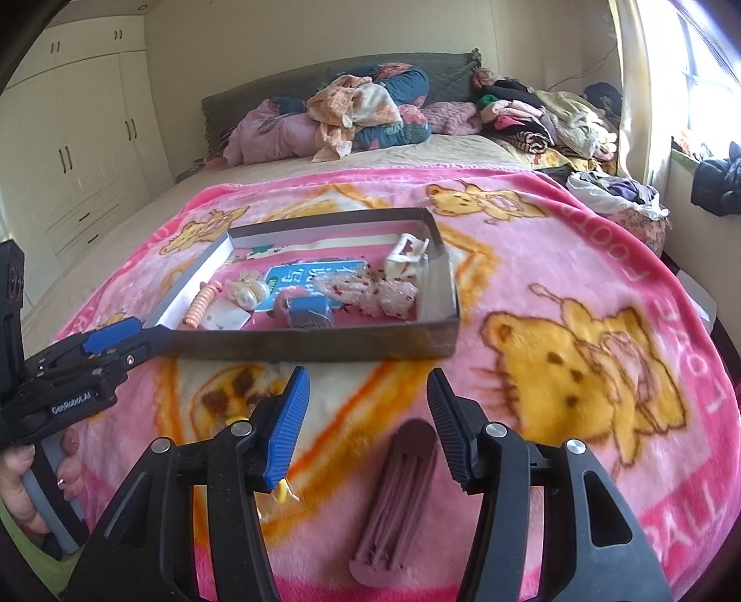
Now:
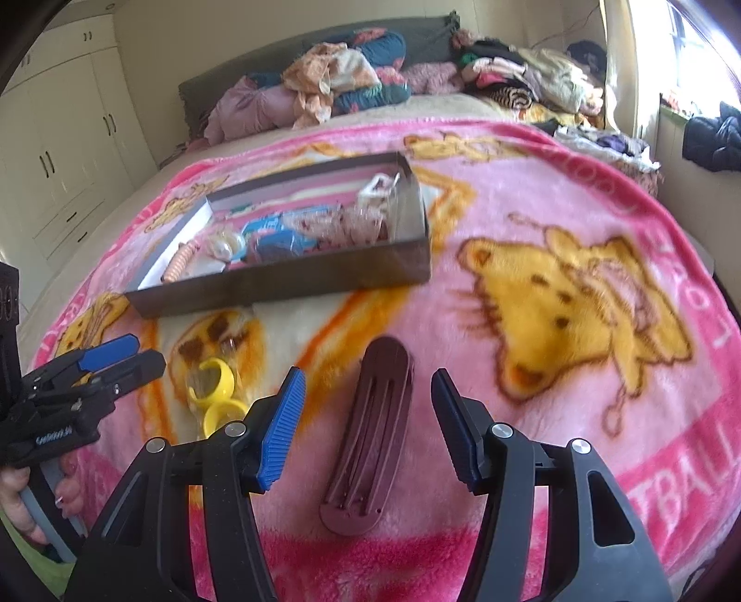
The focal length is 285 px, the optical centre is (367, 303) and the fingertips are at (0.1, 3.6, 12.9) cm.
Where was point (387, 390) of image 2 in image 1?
[414, 466]
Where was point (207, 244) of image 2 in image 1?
[230, 288]
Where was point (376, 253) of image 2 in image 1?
[408, 331]
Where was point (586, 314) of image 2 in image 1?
[594, 393]
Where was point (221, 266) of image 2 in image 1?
[245, 316]
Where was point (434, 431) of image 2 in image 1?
[453, 500]
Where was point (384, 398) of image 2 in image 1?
[410, 473]
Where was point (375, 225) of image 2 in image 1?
[408, 301]
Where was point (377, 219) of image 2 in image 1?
[410, 295]
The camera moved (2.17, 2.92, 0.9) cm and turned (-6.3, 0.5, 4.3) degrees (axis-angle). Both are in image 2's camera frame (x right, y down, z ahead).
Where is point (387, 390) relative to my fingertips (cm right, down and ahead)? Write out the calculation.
Same point in image 1: (414, 466)
Lens distortion: too large to triangulate
Depth by eye ≈ 14.5 cm
Right of the camera = (x - centre x) · depth / focal length = (387 - 367) · 14.5 / 285 = 1.0 cm
Down from the camera = (y - centre y) · depth / focal length = (390 - 303) · 14.5 / 285 = 4.4 cm
From the fingertips = (right, down, depth) - fingertips = (1.0, 4.4, 14.5) - (0.1, 3.6, 12.9) = (0.9, 0.8, 1.6) cm
Between the fingers? maybe
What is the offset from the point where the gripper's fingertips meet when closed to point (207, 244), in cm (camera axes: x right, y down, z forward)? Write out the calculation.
Same point in image 1: (230, 288)
Lens distortion: too large to triangulate
Depth by eye ≈ 26.7 cm
Right of the camera ≈ -17.3 cm
Down from the camera ≈ -6.4 cm
From the fingertips = (right, down, depth) - fingertips = (-17.3, -6.4, 26.7) - (0.1, 3.6, 12.9) = (-17.4, -10.0, 13.8) cm
Between the fingers? no
